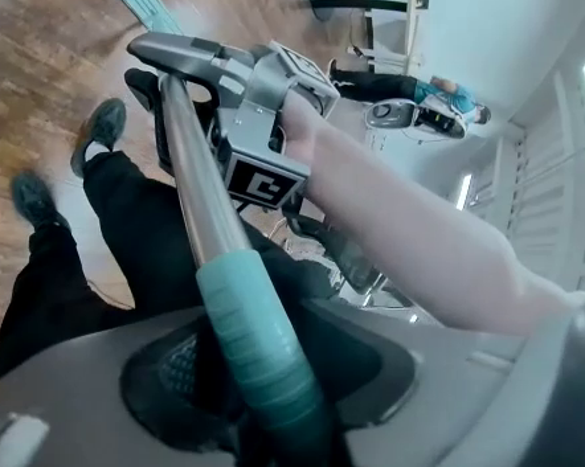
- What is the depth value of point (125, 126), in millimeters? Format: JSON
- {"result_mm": 412}
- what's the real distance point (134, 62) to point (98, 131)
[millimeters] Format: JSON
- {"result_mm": 218}
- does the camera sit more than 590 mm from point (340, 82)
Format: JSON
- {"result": true}
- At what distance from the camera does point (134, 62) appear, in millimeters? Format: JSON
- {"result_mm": 326}
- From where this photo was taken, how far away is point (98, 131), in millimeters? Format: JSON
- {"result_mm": 356}
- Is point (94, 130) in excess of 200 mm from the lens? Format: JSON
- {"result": true}
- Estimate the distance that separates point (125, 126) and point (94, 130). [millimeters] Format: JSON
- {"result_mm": 90}
